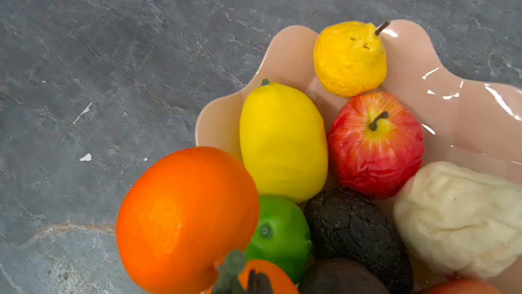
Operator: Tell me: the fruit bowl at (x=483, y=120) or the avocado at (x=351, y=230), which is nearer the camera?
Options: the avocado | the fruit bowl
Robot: the avocado
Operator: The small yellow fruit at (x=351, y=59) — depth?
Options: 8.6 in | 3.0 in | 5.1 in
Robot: 8.6 in
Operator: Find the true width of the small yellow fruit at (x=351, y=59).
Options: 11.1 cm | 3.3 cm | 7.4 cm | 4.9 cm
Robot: 4.9 cm
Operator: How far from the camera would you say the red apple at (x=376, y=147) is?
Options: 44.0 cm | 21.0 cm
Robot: 21.0 cm
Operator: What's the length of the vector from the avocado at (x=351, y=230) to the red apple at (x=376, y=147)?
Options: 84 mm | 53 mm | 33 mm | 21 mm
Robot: 53 mm
